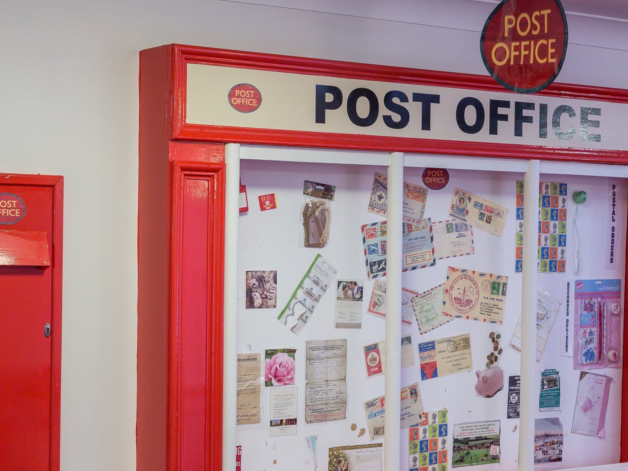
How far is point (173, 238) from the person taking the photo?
279cm

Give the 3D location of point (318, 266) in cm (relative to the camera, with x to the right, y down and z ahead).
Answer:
(2, 12, 312)

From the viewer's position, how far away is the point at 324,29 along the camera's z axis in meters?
3.17

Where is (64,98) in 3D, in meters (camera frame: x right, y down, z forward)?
(-0.85, -0.46, 2.85)

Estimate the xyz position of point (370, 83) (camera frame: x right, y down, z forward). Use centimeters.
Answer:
(21, -57, 307)

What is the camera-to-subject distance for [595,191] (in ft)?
11.8

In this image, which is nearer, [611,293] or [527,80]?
[527,80]

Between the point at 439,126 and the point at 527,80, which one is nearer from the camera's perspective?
the point at 527,80

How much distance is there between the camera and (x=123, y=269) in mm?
2943

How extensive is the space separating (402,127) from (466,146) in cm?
29

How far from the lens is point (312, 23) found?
10.3 feet

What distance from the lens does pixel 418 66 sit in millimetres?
3298

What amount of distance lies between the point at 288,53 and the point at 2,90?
101 cm

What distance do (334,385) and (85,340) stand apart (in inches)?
36.7

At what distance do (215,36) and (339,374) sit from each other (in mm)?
1344

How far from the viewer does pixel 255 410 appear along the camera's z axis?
119 inches

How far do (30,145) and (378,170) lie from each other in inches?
49.6

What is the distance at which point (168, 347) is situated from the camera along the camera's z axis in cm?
279

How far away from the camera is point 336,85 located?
3017mm

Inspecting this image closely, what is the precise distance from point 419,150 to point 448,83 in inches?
11.7
